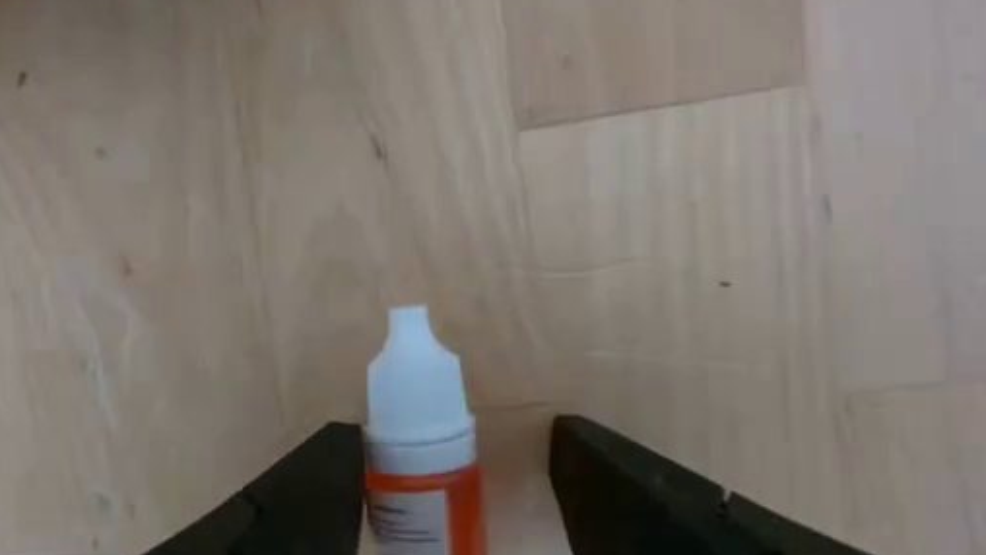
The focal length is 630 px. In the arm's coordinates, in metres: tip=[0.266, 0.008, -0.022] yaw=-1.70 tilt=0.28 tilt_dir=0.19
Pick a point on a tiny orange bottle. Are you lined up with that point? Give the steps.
Tiny orange bottle: pixel (422, 505)
Going straight down, the gripper lands at: (462, 435)
Offset right in the picture ≈ -0.005 m
Offset up in the picture ≈ -0.005 m
Picture right, in the arm's axes = (cos(yaw), sin(yaw)) = (cos(-1.70), sin(-1.70)) = (-0.129, -0.992)
Picture up, in the arm's axes = (-sin(yaw), cos(yaw)) = (0.992, -0.129)
Move = offset right × picture right + offset up × picture up = -0.005 × (-0.129, -0.992) + (-0.005) × (0.992, -0.129) = (-0.004, 0.006) m
Goal = tip + move = (0.266, 0.008) + (-0.004, 0.006) = (0.262, 0.014) m
Length of the move = √((-0.004)² + 0.006²) = 0.007 m
Lined up (within 0.02 m)? 0.007 < 0.02, so yes
